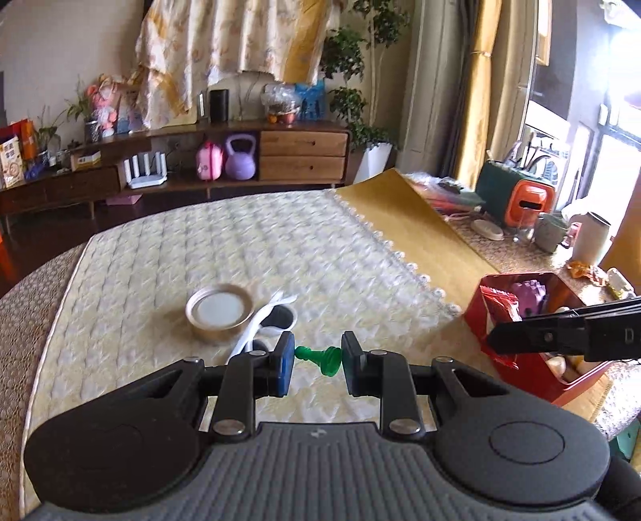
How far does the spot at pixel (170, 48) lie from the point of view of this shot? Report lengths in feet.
4.1 feet

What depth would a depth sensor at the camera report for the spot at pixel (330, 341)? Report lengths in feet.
1.1 feet

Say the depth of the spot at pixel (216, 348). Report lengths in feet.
1.0 feet

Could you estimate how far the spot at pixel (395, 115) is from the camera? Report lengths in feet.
5.7 feet

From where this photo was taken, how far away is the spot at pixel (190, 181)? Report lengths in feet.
5.2 feet

